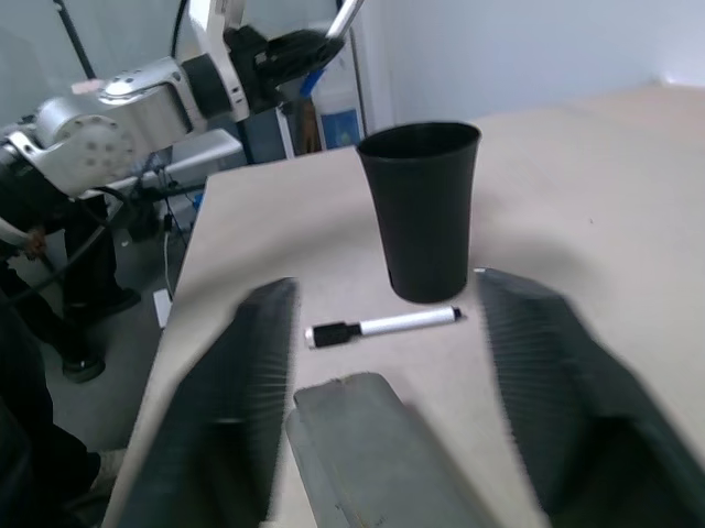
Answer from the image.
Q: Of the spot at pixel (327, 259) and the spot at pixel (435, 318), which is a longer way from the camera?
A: The spot at pixel (327, 259)
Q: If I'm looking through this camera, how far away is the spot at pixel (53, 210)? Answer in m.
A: 0.308 m
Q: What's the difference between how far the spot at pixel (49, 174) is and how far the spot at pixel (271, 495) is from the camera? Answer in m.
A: 0.219 m
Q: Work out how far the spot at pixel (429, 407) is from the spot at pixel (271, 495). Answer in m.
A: 0.191 m
